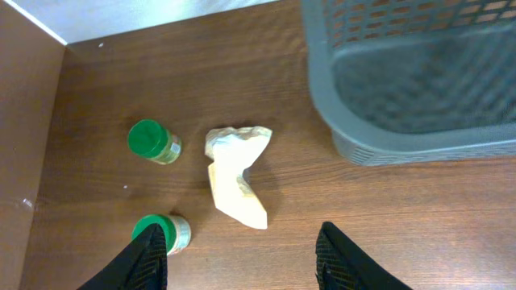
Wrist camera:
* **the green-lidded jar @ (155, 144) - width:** 6.2 centimeters.
